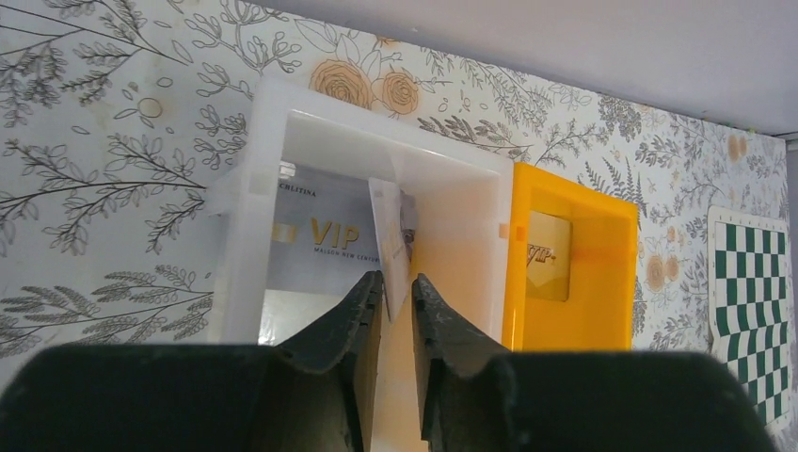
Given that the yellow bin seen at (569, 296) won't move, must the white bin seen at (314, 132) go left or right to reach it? right
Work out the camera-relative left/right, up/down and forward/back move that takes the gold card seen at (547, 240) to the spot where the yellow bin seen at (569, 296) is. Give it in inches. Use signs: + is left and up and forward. -0.8, -1.5, 0.5
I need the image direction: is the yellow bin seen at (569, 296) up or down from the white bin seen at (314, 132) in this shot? down
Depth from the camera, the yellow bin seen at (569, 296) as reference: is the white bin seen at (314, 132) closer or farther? closer
